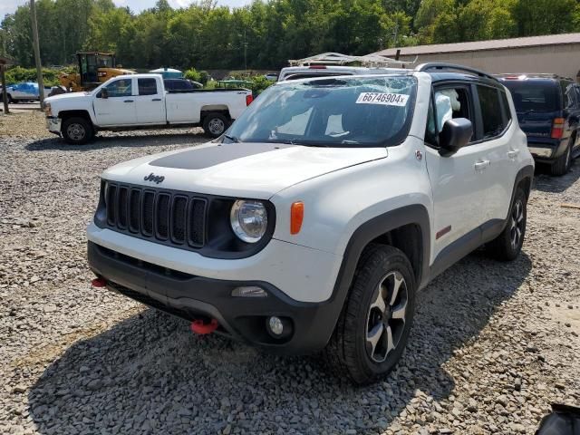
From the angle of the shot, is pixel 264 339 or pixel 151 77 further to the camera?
pixel 151 77

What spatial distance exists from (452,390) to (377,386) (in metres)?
0.46

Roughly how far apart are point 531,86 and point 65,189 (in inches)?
333

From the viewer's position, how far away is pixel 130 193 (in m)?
2.92

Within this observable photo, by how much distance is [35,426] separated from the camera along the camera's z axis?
2646 mm

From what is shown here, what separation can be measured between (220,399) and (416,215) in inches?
61.2

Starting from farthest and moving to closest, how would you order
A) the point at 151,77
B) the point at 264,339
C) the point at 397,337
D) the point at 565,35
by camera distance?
the point at 565,35 → the point at 151,77 → the point at 397,337 → the point at 264,339

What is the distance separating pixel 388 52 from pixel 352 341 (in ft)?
132

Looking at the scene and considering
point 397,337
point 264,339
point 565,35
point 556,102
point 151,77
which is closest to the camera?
point 264,339

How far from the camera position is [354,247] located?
2.53 metres

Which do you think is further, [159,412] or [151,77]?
[151,77]

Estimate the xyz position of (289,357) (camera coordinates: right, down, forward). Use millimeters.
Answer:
(-3, 898, 3221)

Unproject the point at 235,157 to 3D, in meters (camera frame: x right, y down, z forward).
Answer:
(-0.33, -0.36, 3.00)

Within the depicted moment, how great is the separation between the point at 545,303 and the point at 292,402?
255 centimetres

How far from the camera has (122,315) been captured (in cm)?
387

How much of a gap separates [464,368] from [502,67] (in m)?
33.4

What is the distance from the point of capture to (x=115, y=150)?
12.8m

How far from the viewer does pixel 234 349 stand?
3.30 meters

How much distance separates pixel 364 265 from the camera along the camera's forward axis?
2.72 meters

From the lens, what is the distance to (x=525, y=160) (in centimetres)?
488

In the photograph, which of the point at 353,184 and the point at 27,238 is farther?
the point at 27,238

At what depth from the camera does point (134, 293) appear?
293cm

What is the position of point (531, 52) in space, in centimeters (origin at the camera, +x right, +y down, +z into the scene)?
(1479, -1013, 3073)
